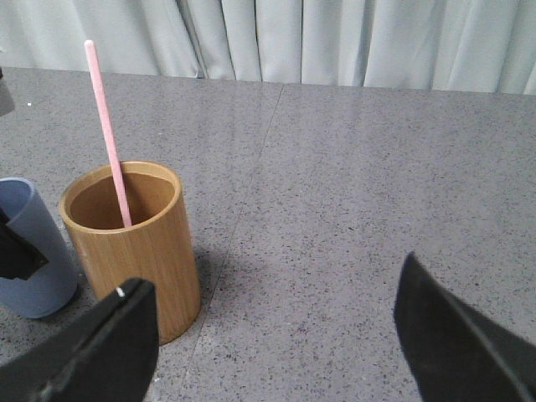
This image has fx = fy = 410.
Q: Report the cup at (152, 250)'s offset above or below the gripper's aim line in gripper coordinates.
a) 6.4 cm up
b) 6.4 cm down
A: b
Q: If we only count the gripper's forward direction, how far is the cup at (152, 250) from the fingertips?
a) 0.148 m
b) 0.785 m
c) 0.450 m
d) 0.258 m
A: a
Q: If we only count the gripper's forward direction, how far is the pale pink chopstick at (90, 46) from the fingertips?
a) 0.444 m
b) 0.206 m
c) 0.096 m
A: b
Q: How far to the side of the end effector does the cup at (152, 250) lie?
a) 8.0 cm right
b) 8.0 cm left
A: b
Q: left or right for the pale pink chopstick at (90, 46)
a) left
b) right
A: a
